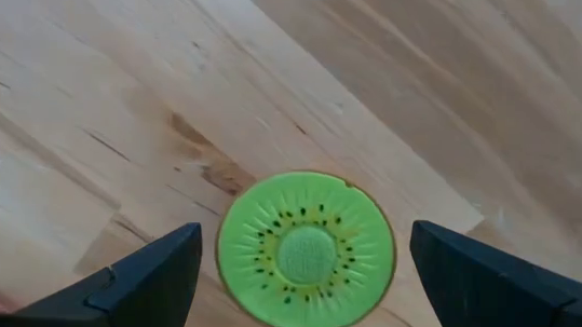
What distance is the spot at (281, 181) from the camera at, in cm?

9.5 cm

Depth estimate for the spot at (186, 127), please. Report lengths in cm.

11.9 cm

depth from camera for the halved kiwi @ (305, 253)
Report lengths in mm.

97 mm

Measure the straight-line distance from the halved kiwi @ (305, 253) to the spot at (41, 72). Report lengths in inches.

4.2 in

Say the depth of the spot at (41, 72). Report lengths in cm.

11.7 cm

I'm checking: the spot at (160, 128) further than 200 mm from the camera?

No

